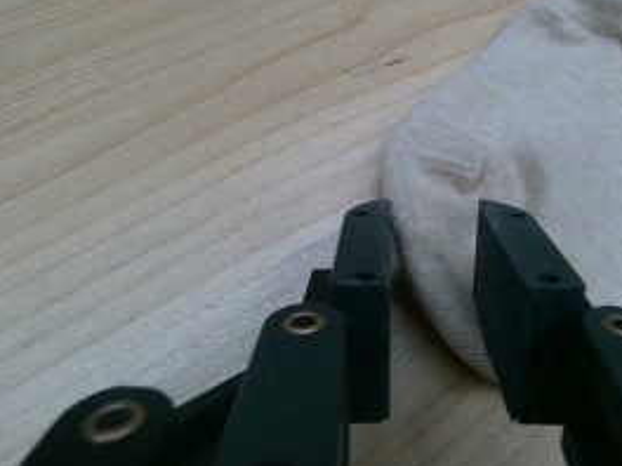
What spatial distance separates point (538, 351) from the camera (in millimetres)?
69

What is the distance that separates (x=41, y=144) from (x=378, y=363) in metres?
0.106

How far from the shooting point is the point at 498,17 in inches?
6.04

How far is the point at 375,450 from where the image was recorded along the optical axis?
0.316 feet

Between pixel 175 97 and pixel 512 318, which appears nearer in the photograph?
pixel 512 318

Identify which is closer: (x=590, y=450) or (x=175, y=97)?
(x=590, y=450)

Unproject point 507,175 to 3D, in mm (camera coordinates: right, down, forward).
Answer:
(44, -13, 110)

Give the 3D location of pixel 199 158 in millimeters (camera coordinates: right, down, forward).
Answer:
(-27, -19, 132)

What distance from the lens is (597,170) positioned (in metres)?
0.110

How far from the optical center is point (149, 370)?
10.7 cm

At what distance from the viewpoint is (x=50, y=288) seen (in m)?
0.117

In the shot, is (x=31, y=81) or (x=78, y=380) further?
(x=31, y=81)

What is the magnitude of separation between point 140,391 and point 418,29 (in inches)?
5.15

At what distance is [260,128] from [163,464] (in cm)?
9.3

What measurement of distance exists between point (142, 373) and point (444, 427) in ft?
0.197

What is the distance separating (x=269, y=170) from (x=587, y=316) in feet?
0.275

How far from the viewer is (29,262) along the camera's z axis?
0.394 ft

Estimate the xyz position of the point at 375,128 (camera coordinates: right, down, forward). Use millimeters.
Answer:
(17, -28, 134)

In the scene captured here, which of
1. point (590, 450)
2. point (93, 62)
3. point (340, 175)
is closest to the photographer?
point (590, 450)

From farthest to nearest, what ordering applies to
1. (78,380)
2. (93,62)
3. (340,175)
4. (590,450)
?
(93,62)
(340,175)
(78,380)
(590,450)

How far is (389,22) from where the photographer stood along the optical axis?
6.05 inches

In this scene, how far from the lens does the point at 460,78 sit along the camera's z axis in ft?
0.451
